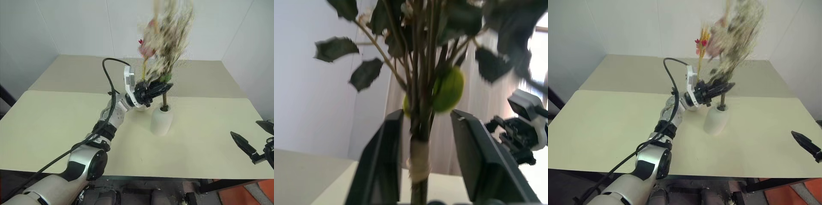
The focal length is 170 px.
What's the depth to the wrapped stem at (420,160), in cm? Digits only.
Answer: 10.0
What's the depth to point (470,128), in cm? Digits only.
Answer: 7.5
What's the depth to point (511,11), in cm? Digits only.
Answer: 6.5
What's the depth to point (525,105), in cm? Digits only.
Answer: 21.1
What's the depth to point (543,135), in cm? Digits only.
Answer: 23.2
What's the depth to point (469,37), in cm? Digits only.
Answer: 7.3
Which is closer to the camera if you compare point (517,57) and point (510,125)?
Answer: point (517,57)
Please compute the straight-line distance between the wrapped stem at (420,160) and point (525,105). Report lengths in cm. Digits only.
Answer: 18.0
